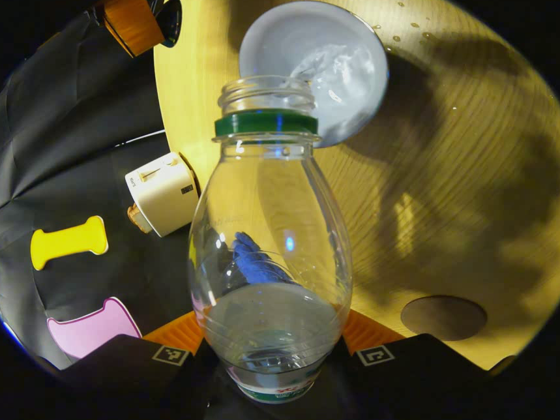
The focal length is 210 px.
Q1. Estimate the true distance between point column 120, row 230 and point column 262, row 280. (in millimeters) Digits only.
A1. 568

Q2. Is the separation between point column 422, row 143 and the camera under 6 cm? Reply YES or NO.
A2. NO

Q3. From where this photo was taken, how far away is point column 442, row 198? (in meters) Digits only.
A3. 0.099

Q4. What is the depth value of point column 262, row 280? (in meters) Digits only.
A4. 0.063

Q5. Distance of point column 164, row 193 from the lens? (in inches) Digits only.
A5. 14.5

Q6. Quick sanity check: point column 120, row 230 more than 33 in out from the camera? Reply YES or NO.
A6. NO

